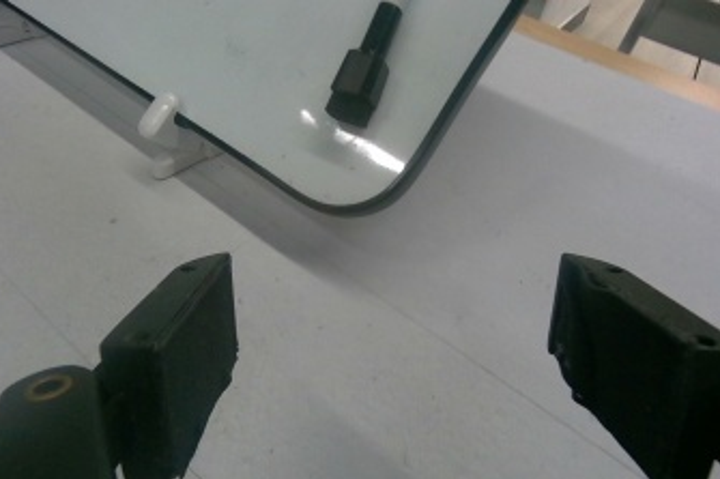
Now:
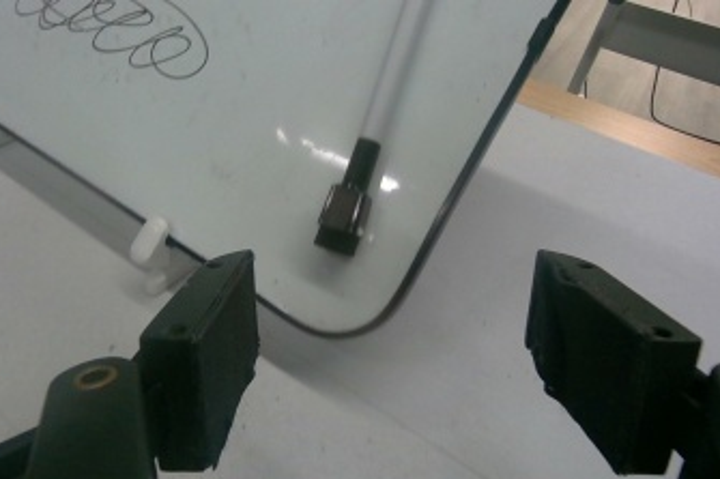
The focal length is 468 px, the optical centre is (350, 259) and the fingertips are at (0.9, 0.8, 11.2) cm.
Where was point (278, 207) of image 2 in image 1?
[291, 82]
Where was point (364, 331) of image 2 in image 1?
[371, 207]
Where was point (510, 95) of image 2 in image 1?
out of view
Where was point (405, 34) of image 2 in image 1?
out of view
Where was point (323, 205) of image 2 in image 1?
[337, 71]
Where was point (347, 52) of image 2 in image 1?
out of view
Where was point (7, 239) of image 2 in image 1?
[19, 120]
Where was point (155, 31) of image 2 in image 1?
out of view
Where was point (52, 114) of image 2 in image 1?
out of view
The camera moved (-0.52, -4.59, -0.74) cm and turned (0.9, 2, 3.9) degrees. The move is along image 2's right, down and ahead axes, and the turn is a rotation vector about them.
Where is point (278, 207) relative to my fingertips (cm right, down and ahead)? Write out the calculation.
Same point in image 1: (291, 82)
Lens distortion: small
Without the rotation = (291, 82) rotated by (-0.9, -2, -3.9) degrees = (263, 94)
Disparity in y = 94 - 207 = -113 px
Pixels from centre = 94 - 259 = -165 px
Depth = (focal length × move down - pixels from centre × move ahead) / disparity = (468 × (-4.59) - (-165) × (-0.74)) / (-113) = (-2148.12 - 122.1) / (-113) = -2270.22 / (-113) = 20.1 cm
Right of the camera = (x - centre x) × depth / focal length = (278 - 350) × 20.1 / 468 = -3.1 cm
Down from the camera = (y - centre y) × depth / focal length = (207 - 259) × 20.1 / 468 = -2.2 cm
From the fingertips = (right, down, depth) - fingertips = (-3.1, -2.2, 20.1) - (0.9, 0.8, 11.2) = (-4.0, -3.0, 8.9) cm
If I closed now, would that point be between the fingertips? no
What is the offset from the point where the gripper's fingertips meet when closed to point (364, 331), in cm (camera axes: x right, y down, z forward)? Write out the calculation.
Same point in image 1: (371, 207)
Lens distortion: small
Without the rotation = (371, 207) rotated by (-0.9, -2, -3.9) degrees = (351, 214)
Disparity in y = 214 - 331 = -117 px
Pixels from centre = 214 - 259 = -45 px
Depth = (focal length × move down - pixels from centre × move ahead) / disparity = (468 × (-4.59) - (-45) × (-0.74)) / (-117) = (-2148.12 - 33.3) / (-117) = -2181.42 / (-117) = 18.6 cm
Right of the camera = (x - centre x) × depth / focal length = (364 - 350) × 18.6 / 468 = 0.6 cm
Down from the camera = (y - centre y) × depth / focal length = (331 - 259) × 18.6 / 468 = 2.9 cm
From the fingertips = (right, down, depth) - fingertips = (0.6, 2.9, 18.6) - (0.9, 0.8, 11.2) = (-0.3, 2.1, 7.4) cm
If I closed now, would that point be between the fingertips? no
